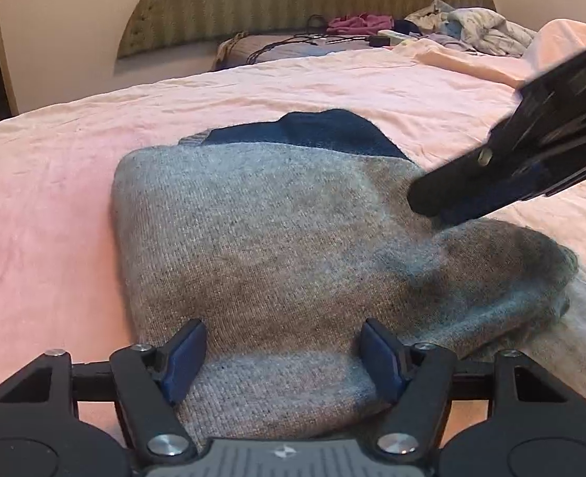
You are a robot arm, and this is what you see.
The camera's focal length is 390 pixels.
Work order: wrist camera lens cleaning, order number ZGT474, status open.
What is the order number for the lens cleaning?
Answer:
ZGT474
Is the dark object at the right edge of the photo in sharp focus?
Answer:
No, it looks blurry.
Roughly how far is pixel <83, 200> from the pink bed sheet at <1, 212> in the actual scene? A rough figure will do.
Answer:
Measured point to point, pixel <83, 200> and the pink bed sheet at <1, 212> are 3 in apart.
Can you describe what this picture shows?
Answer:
A black gripper is positioned over a folded grey cloth on a pink sheet, with dark blue fabric behind it and a pile of clothes and other items in the background.
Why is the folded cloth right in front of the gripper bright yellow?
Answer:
It isn't yellow; the folded cloth is grey.
